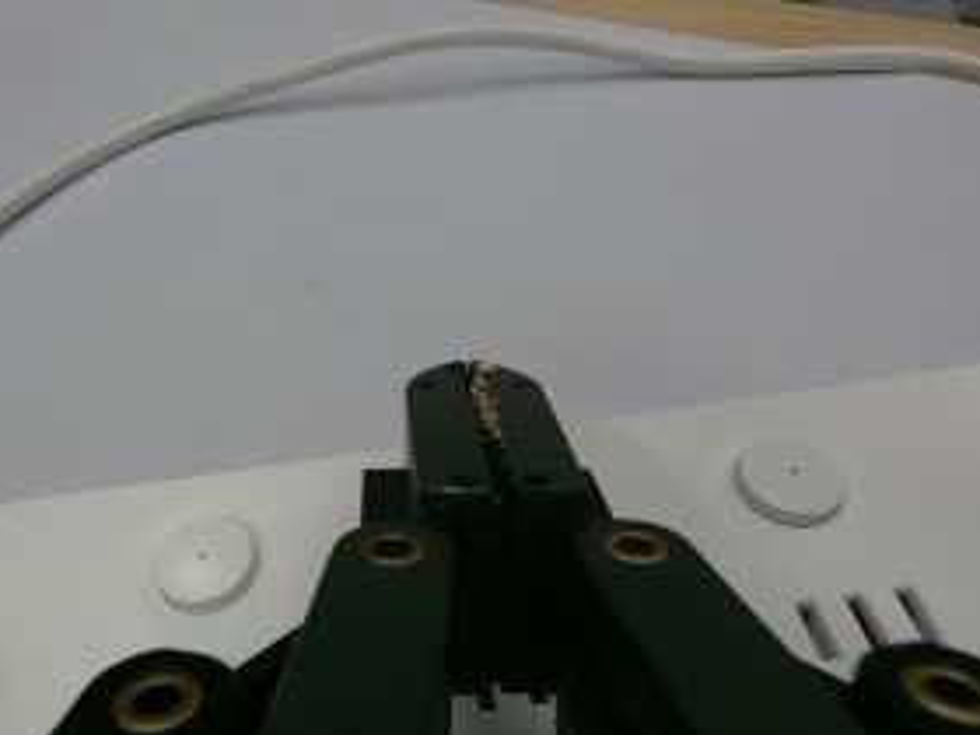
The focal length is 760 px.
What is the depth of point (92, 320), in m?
0.20
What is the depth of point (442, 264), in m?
0.20
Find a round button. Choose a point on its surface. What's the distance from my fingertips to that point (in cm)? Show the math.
Where the fingertips would meet: pixel (460, 478), depth: about 11.2 cm
Round button: pixel (204, 561), depth: about 10.4 cm
Forward = object depth - fingertip depth = 10.4 - 11.2 = -0.8 cm
Right of the fingertips: about -3.6 cm
Down from the fingertips: about 1.1 cm
Distance = sqrt(forward^2 + right^2 + down^2) = sqrt((-0.8)^2 + (-3.6)^2 + 1.1^2) = 3.8 cm
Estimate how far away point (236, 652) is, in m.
0.10
